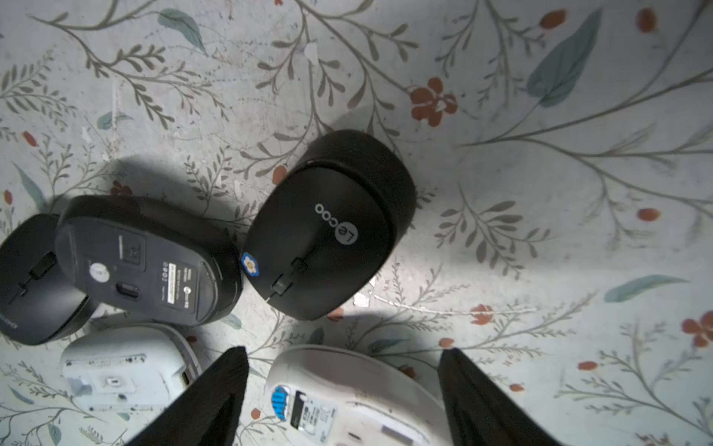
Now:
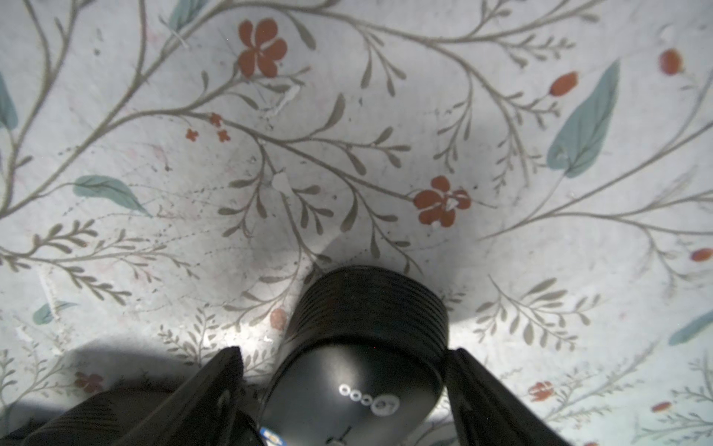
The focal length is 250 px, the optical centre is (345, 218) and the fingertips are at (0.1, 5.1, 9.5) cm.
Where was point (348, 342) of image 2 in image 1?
[333, 168]
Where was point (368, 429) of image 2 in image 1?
[327, 256]
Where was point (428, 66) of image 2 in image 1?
out of view
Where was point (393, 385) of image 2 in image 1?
[357, 218]
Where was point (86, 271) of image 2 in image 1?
[147, 91]
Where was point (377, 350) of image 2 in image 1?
[354, 182]
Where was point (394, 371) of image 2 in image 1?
[362, 206]
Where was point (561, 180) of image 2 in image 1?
[535, 108]
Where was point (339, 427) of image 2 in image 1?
[305, 246]
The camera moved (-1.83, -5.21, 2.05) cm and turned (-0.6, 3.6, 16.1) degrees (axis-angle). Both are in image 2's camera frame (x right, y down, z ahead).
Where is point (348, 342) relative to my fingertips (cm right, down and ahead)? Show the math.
Same point in image 1: (333, 168)
Lens distortion: small
With the camera's turn undone = (333, 168) rotated by (0.6, -3.6, -16.1) degrees = (303, 173)
Parallax in y = 173 - 342 = -169 px
Pixels from centre = 173 - 218 = -45 px
Depth = (focal length * move down - pixels from centre * move ahead) / parallax = (250 * (-5.21) - (-45) * 2.05) / (-169) = (-1302.5 - (-92.25)) / (-169) = -1210.25 / (-169) = 7.2 cm
Right of the camera ~ 0.1 cm
Down from the camera ~ 3.3 cm
From the fingertips = (right, down, depth) - fingertips = (0.1, 3.3, 7.2) - (0.1, 5.1, 9.5) = (0.0, -1.8, -2.3) cm
Is that point where the fingertips would close? no
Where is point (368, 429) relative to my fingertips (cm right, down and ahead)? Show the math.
Same point in image 1: (327, 256)
Lens distortion: small
With the camera's turn undone = (327, 256) rotated by (0.6, -3.6, -16.1) degrees = (322, 259)
Parallax in y = 259 - 429 = -170 px
Pixels from centre = 259 - 218 = 41 px
Depth = (focal length * move down - pixels from centre * move ahead) / parallax = (250 * (-5.21) - 41 * 2.05) / (-170) = (-1302.5 - 84.05) / (-170) = -1386.55 / (-170) = 8.2 cm
Right of the camera ~ 0.8 cm
Down from the camera ~ 6.5 cm
From the fingertips = (right, down, depth) - fingertips = (0.8, 6.5, 8.2) - (0.1, 5.1, 9.5) = (0.7, 1.4, -1.3) cm
Is that point where the fingertips would close? yes
